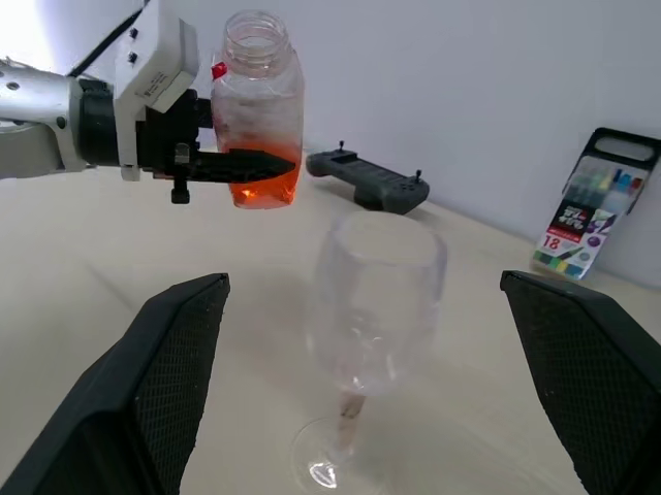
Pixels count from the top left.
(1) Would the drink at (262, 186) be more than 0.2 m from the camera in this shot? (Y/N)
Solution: Y
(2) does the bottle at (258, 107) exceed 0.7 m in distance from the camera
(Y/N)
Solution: N
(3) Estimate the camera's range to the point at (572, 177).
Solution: approx. 0.527 m
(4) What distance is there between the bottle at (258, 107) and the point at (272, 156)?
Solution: approx. 0.038 m
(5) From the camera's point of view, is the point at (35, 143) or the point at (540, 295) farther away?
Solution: the point at (35, 143)
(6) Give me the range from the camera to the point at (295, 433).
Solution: approx. 0.284 m
